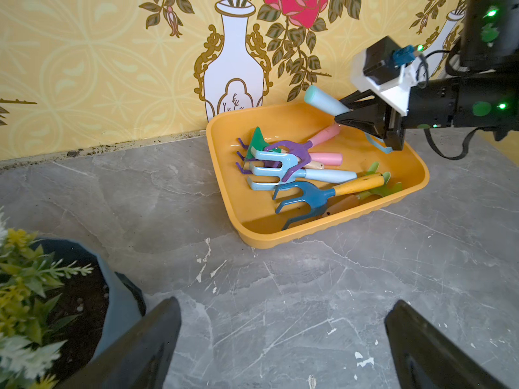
Operator: What side-to-side motion aligns the claw with the plant at 31,301? I need it in inches. Round it. Leave out the unit. Count right as positive.
Robot: -6
Operator: Estimate how much forward motion is left before the fingertips draw level with the orange-yellow storage box at 301,232. I need it in inches. Round it. Leave out the unit.
Robot: 7
Operator: fingertips—the hand rake at 325,100 distance? I need it in inches. Round it. Leave out the unit.
Robot: 11
Operator: Does the orange-yellow storage box at 301,232 lie left or right of the jaws?
Robot: right
